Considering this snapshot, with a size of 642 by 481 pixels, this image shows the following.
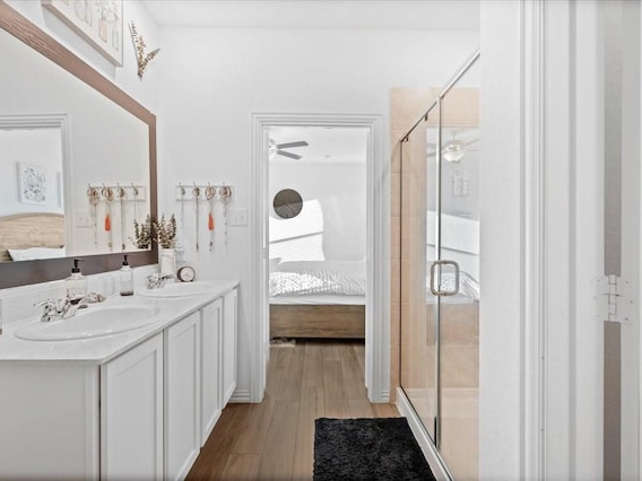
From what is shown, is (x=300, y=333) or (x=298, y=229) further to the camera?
(x=298, y=229)

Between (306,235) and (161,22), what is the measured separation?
4345mm

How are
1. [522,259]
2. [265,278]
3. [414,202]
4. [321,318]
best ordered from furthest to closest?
1. [321,318]
2. [265,278]
3. [414,202]
4. [522,259]

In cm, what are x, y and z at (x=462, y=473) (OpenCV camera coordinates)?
(60, 98, 155)

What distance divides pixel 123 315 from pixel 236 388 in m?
1.33

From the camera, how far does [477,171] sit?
56.6 inches

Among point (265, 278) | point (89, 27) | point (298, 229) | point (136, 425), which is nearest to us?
point (136, 425)

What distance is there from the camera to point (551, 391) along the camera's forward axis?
0.91m

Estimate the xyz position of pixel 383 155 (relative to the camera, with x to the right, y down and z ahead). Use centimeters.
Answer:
(46, -62, 268)

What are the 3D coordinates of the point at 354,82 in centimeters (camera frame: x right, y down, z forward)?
(24, -115, 270)

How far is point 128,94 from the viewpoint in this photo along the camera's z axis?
88.5 inches

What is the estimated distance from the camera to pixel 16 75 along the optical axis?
1397mm

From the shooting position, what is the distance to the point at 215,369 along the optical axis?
2086mm

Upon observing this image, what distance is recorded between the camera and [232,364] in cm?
248

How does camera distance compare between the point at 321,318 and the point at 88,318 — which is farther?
the point at 321,318

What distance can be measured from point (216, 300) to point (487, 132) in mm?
1614

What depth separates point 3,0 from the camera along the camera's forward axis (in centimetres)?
134

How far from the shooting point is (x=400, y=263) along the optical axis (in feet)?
8.72

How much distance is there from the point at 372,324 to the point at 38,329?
6.57 ft

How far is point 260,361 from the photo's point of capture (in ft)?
8.78

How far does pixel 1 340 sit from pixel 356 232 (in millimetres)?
5820

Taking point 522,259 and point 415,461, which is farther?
point 415,461

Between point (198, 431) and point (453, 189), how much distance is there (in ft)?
5.56
